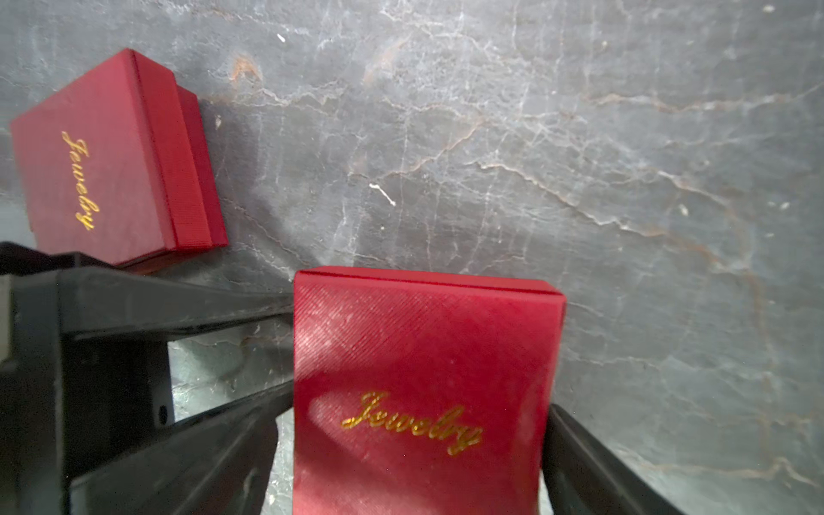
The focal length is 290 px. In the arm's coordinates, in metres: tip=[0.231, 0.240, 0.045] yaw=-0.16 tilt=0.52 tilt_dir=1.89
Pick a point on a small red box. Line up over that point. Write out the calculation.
Small red box: pixel (110, 143)
Spot straight below the gripper: (405, 420)
Error right in the image ≈ -0.135 m
Error up in the image ≈ 0.096 m
Image right, in the arm's axes = (cos(yaw), sin(yaw)) = (cos(-0.16), sin(-0.16)) = (0.987, -0.159)
Image up, in the arm's axes = (-sin(yaw), cos(yaw)) = (0.159, 0.987)
Move = error right · image right + error up · image up = -0.135 · (0.987, -0.159) + 0.096 · (0.159, 0.987) = (-0.118, 0.116) m
Target = tip + move = (0.231, 0.240) + (-0.118, 0.116) = (0.113, 0.356) m
Distance to move = √((-0.118)² + 0.116²) = 0.165 m
Lined up to begin with (within 0.02 m)? 0.165 ≥ 0.02, so no
